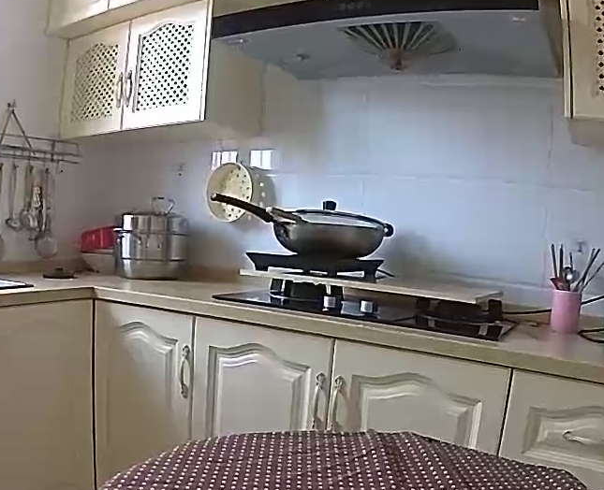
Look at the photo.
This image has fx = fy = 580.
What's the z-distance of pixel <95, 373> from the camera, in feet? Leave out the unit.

5.6

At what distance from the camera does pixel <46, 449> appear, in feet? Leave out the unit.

5.0

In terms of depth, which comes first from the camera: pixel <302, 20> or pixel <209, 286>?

pixel <302, 20>

